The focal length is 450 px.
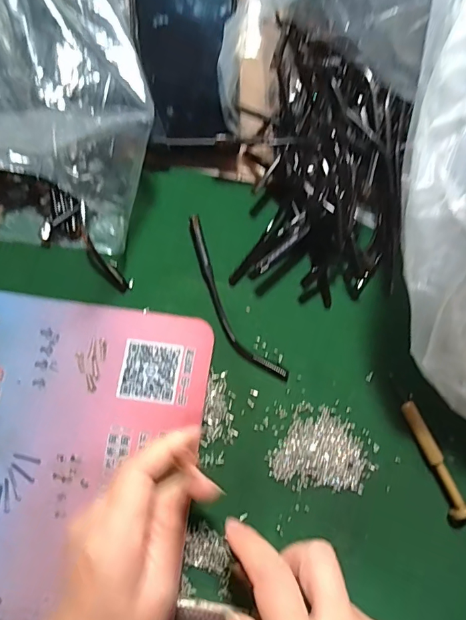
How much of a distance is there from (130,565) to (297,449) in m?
0.131

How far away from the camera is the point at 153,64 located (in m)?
0.325

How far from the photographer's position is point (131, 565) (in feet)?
0.669

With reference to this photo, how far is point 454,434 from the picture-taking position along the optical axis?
11.89 inches

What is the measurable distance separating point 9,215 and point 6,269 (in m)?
0.041

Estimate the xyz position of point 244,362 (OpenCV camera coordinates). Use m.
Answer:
(0.008, 0.036, 0.311)

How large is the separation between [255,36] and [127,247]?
0.178 metres

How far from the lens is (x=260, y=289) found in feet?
1.067

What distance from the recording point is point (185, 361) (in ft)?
1.001

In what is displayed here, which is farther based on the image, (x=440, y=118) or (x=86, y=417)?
(x=86, y=417)

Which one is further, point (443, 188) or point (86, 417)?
point (86, 417)

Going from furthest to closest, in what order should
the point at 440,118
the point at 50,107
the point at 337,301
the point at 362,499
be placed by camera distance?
the point at 337,301 > the point at 362,499 > the point at 50,107 > the point at 440,118

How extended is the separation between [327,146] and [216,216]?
0.093 metres

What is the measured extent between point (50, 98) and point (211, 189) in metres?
0.125

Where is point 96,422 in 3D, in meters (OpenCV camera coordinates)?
(-0.089, 0.074, 0.295)

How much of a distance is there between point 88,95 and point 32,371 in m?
0.180

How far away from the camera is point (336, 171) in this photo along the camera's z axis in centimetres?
31.3

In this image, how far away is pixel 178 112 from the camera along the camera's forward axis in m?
0.327

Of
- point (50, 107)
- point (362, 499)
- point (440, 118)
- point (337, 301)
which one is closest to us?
point (440, 118)

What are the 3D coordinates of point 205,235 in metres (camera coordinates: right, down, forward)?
(-0.020, -0.054, 0.332)

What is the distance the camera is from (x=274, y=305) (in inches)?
12.70

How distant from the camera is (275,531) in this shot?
11.20 inches
